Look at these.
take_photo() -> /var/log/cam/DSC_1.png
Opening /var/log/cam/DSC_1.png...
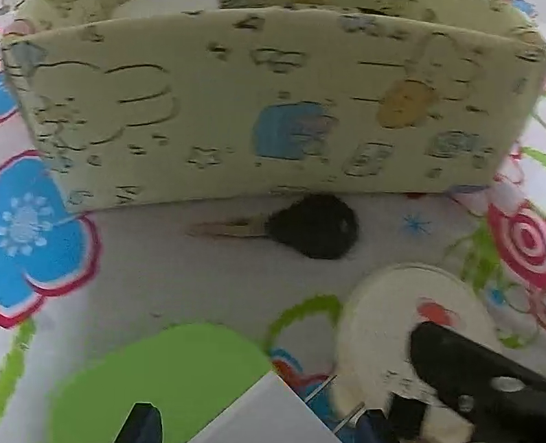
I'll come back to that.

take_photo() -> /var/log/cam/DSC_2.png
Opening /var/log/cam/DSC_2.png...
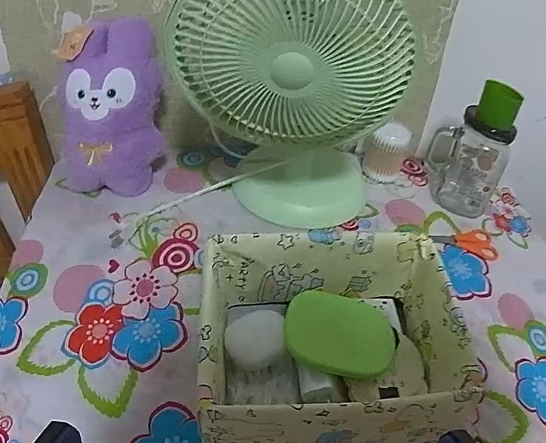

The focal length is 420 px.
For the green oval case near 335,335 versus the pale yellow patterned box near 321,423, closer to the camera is the pale yellow patterned box.
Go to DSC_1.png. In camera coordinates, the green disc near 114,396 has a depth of 135 millimetres.
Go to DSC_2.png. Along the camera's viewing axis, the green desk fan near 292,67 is 317 millimetres out.
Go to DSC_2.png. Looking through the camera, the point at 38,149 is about 522 millimetres away.
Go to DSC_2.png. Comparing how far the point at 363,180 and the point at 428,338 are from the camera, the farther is the point at 363,180.
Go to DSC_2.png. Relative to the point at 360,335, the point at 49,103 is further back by 207 millimetres.
